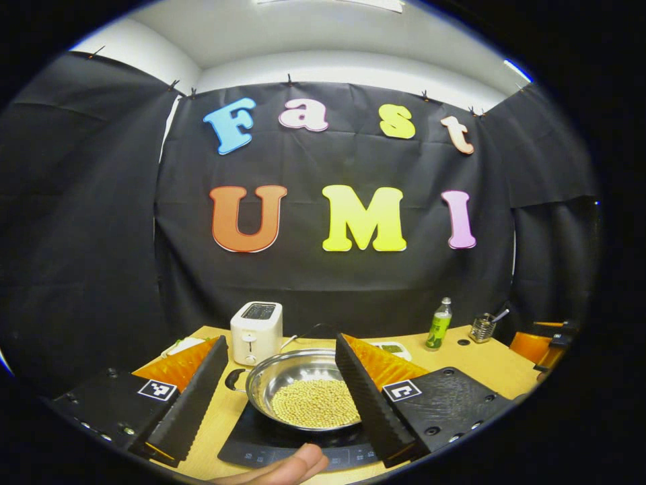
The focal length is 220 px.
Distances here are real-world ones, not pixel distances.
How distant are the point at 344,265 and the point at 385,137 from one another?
670 mm

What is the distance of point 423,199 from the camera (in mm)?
834

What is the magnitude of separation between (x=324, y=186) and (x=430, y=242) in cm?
50.7

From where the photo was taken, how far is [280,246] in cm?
79.3

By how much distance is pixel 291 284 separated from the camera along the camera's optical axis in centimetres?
78.8

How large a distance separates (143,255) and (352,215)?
83.4 centimetres

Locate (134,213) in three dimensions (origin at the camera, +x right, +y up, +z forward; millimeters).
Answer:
(-686, 131, 560)

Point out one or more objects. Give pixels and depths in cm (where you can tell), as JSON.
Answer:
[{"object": "white toaster", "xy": [256, 332], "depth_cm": 45.6}, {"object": "induction cooktop", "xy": [262, 440]}]

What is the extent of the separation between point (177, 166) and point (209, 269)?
1.792 feet

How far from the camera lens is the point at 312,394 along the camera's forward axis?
0.319m

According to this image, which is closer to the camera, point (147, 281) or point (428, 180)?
point (147, 281)

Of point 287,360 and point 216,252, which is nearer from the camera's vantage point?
point 287,360

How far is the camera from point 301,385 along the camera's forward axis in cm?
34.9

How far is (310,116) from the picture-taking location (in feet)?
2.697

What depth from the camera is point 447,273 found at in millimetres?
807

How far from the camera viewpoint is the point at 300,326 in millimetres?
776

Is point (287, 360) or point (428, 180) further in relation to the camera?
point (428, 180)

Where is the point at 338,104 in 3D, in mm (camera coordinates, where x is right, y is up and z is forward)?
(107, 752, 837)
